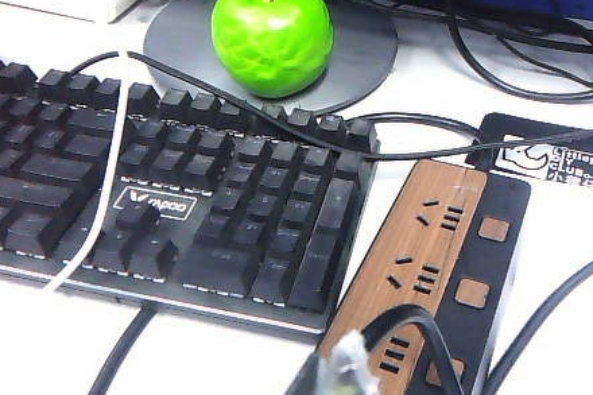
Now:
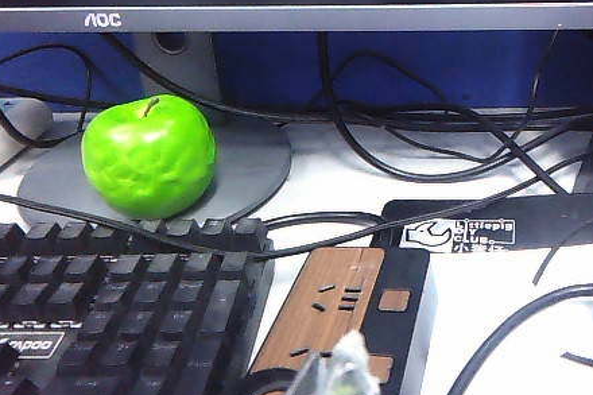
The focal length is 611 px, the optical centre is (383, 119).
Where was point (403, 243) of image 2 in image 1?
[499, 161]
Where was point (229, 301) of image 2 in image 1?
[344, 200]
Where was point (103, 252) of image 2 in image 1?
[230, 129]
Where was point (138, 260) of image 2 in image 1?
[263, 145]
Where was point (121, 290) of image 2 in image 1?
[249, 171]
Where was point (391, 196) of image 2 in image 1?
[491, 107]
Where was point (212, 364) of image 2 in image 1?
[329, 258]
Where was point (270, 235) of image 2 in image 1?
[377, 134]
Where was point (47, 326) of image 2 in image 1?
[182, 190]
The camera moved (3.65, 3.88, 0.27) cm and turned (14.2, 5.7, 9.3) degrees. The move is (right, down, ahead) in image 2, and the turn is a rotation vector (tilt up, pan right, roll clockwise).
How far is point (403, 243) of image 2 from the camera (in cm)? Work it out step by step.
Same point in image 1: (499, 161)
Lens distortion: small
With the camera's turn undone = (499, 161) rotated by (-14.2, -5.7, -9.3) degrees = (459, 301)
Disparity in y = 301 − 243 = 58 px
Pixels from centre = 301 − 119 = 182 px
Depth = (focal length × move down − pixels from centre × move ahead) / disparity = (611 × 3.88 − 182 × 0.27) / 58 = (2370.68 − 49.14) / 58 = 2321.54 / 58 = 40.0 cm
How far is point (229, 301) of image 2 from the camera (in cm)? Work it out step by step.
Same point in image 1: (344, 200)
Lens distortion: small
With the camera's turn undone = (344, 200) rotated by (-14.2, -5.7, -9.3) degrees = (305, 375)
Disparity in x = 305 − 229 = 76 px
Pixels from centre = 305 − 383 = -78 px
Depth = (focal length × move right − pixels from centre × move ahead) / disparity = (611 × 3.65 − (-78) × 0.27) / 76 = (2230.15 − (-21.06)) / 76 = 2251.21 / 76 = 29.6 cm
